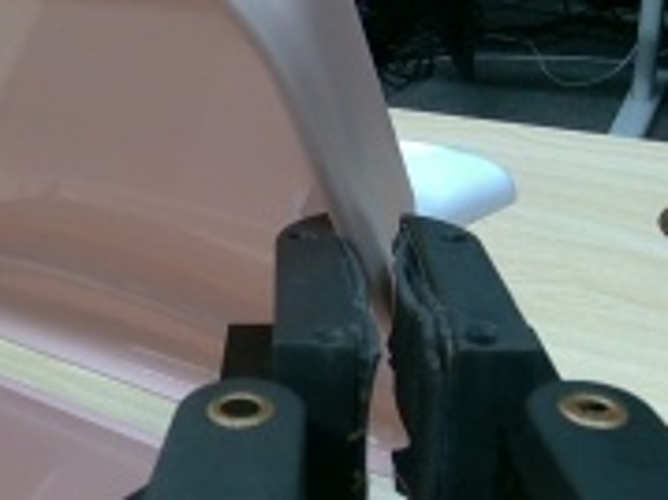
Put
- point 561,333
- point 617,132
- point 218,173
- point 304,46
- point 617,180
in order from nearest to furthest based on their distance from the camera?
point 304,46, point 218,173, point 561,333, point 617,180, point 617,132

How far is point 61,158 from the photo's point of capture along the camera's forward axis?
0.18m

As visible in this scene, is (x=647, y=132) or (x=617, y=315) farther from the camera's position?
(x=647, y=132)

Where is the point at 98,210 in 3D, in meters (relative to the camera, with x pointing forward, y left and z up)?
(0.188, 0.055, 0.009)

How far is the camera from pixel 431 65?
202.2cm

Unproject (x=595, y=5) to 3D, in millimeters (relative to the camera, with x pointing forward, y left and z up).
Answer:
(2066, -661, 622)

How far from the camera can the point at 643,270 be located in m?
0.43

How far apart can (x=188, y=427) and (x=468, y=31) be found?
166.1 cm

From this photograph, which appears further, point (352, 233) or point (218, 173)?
point (218, 173)

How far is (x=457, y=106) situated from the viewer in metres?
1.86

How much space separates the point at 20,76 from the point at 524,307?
1.020 ft

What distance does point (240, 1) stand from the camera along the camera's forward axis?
8.1 centimetres

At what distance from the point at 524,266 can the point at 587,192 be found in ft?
0.27

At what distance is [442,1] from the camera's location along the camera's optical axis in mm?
1708

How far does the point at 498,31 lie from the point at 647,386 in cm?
190.7

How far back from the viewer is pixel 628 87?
183.8 cm

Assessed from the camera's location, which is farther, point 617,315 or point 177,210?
point 617,315

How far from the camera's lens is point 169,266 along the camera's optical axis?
0.19 m

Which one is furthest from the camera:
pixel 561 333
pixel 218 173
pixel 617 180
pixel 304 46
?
pixel 617 180

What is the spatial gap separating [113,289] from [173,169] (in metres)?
0.05

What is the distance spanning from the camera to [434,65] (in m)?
2.03

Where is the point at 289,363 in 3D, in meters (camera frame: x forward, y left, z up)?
(0.076, 0.004, -0.011)

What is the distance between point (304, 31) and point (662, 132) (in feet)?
5.68
